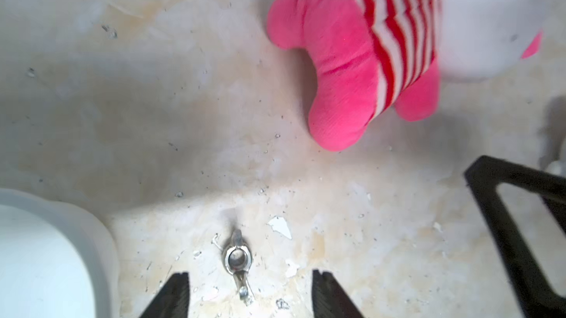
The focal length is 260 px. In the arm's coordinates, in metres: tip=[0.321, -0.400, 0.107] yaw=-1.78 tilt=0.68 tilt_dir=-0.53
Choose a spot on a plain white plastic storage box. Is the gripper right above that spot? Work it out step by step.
Plain white plastic storage box: pixel (6, 266)
Going straight down, the gripper lands at: (229, 240)
Offset right in the image ≈ -0.124 m
Offset up in the image ≈ -0.009 m
Image right, in the arm's axes = (cos(yaw), sin(yaw)) = (cos(-1.78), sin(-1.78)) = (-0.208, -0.978)
Image up, in the arm's axes = (-sin(yaw), cos(yaw)) = (0.978, -0.208)
Move = offset right * image right + offset up * image up = -0.124 * (-0.208, -0.978) + (-0.009) * (0.978, -0.208) = (0.017, 0.123) m
Target = tip + move = (0.321, -0.400) + (0.017, 0.123) = (0.338, -0.277) m
Length of the move = sqrt(0.017^2 + 0.123^2) = 0.124 m
Lined up (within 0.02 m)? 0.124 >= 0.02, so no
